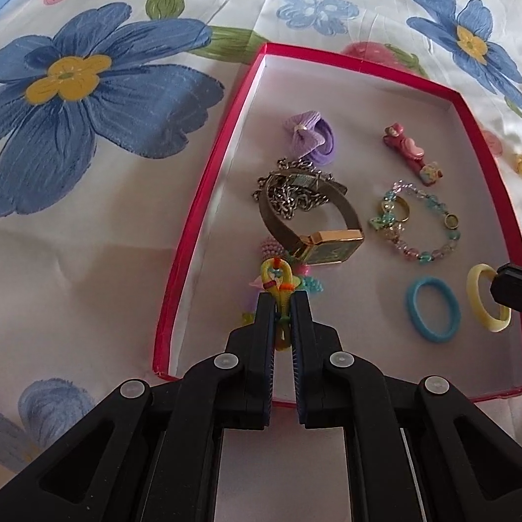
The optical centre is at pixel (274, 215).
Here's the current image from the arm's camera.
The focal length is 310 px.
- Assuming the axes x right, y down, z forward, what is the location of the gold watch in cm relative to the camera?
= (2.0, 1.2, 15.2)
